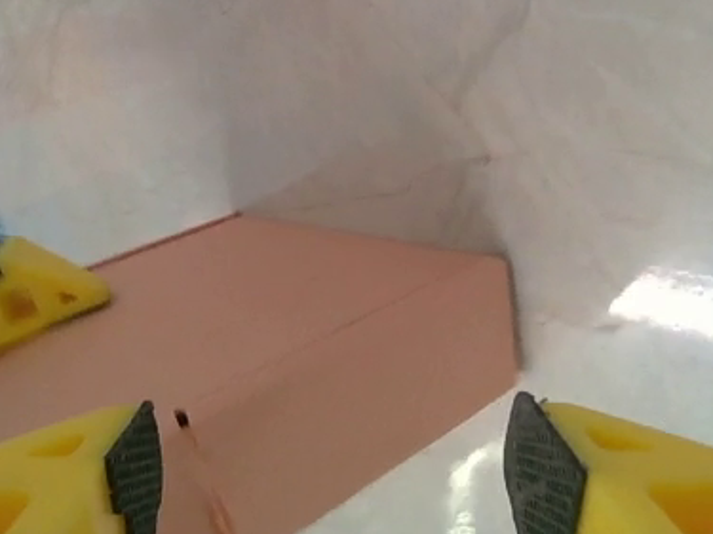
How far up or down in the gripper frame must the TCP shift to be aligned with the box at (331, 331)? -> down: 4.5 centimeters
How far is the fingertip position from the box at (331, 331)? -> about 9.0 centimeters
